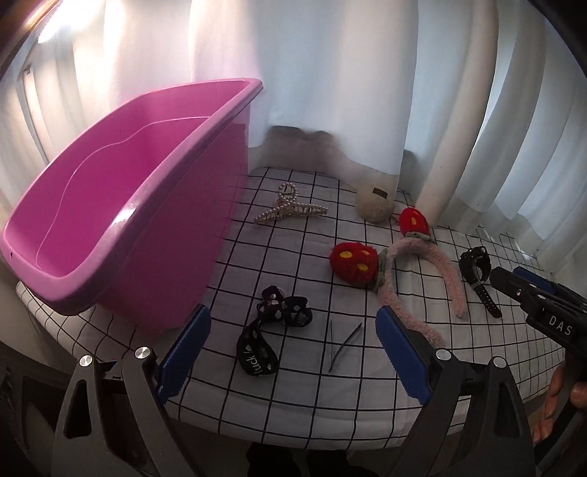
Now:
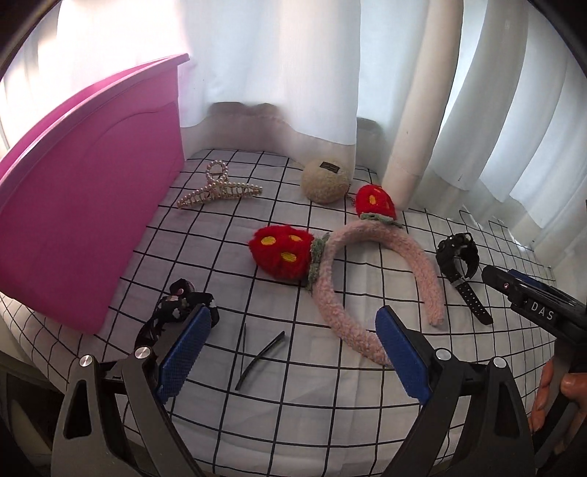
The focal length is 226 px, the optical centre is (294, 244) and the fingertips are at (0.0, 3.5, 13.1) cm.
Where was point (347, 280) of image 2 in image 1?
[398, 283]
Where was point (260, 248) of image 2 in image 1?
[339, 260]
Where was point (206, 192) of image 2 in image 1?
[280, 210]
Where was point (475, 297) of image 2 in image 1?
[488, 296]
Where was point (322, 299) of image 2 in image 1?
[388, 297]
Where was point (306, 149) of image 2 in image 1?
[357, 175]
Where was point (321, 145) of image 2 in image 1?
[372, 173]
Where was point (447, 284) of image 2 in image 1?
[467, 286]
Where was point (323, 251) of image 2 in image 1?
[385, 262]
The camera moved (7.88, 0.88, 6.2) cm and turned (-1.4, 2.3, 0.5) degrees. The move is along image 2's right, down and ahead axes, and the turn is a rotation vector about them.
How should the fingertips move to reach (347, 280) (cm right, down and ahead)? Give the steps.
In image 1: (398, 283)
Lens distortion: too large to triangulate
Depth: about 23.6 cm
Right of the camera: about 5.7 cm
Down from the camera: about 3.8 cm
From the fingertips = (right, down, depth) - fingertips = (5.7, 3.8, 23.6) - (0.0, 3.5, 13.1) = (5.7, 0.3, 10.5) cm
Is that point where the fingertips would close? no
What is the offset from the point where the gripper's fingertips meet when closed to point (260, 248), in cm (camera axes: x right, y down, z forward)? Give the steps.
In image 1: (339, 260)
Lens distortion: small
Without the rotation = (339, 260) rotated by (1.4, -2.3, -0.5) degrees = (330, 254)
Shift in x = 330 - 260 = 70 px
Pixels from centre = 330 - 294 = 36 px
Depth = (focal length * move right - pixels from centre * move ahead) / shift = (226 * 7.88 - 36 * 6.2) / 70 = (1780.88 - 223.2) / 70 = 1557.68 / 70 = 22.3 cm
Right of the camera = (x - centre x) * depth / focal length = (260 - 294) * 22.3 / 226 = -3.4 cm
Down from the camera = (y - centre y) * depth / focal length = (248 - 244) * 22.3 / 226 = 0.4 cm
From the fingertips = (right, down, depth) - fingertips = (-3.4, 0.4, 22.3) - (0.0, 3.5, 13.1) = (-3.4, -3.1, 9.2) cm
Is that point where the fingertips would close? no
